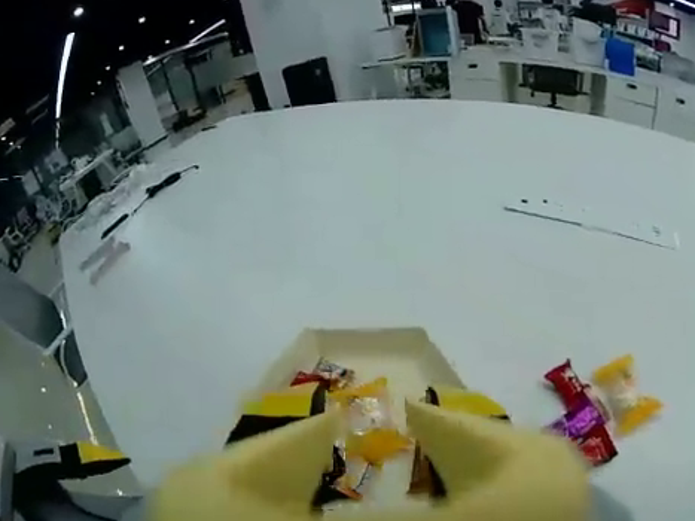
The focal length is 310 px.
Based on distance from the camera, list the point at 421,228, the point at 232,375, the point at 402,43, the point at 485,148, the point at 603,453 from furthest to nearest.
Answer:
1. the point at 402,43
2. the point at 485,148
3. the point at 421,228
4. the point at 232,375
5. the point at 603,453

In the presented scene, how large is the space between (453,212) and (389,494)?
0.37m

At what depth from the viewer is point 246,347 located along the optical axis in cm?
33.7

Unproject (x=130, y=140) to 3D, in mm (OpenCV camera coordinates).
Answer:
(-4096, -2161, 4454)

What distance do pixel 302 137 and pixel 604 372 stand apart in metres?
0.88

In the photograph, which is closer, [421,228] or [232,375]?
[232,375]

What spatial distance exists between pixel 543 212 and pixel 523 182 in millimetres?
89

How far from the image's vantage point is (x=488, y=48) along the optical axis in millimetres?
1891

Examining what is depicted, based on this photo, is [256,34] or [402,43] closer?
[402,43]

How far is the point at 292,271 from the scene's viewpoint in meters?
0.42

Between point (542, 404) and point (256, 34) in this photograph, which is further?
point (256, 34)

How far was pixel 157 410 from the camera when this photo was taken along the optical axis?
0.953 feet

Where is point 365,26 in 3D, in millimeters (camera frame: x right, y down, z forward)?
(124, -2286, 2417)

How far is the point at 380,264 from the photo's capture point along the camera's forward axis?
388 millimetres

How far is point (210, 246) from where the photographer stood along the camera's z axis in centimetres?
52.3

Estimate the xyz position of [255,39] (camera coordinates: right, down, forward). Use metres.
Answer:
(-0.996, -2.232, 2.501)

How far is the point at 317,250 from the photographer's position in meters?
0.44

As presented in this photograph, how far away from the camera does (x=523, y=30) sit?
138.5 centimetres

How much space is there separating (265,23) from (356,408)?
10.832 feet

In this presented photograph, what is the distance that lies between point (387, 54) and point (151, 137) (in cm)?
493.1

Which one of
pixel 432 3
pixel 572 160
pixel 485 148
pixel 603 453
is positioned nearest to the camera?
pixel 603 453

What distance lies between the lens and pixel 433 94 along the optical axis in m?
2.91

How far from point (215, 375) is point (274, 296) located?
0.13m
